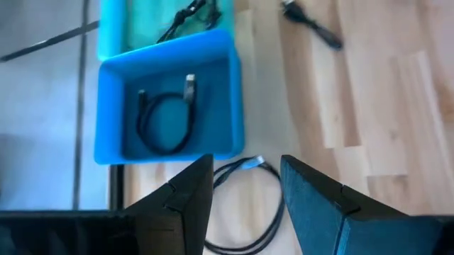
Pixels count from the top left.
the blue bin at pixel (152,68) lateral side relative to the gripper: Left
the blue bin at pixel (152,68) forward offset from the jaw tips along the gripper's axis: 34.6 cm
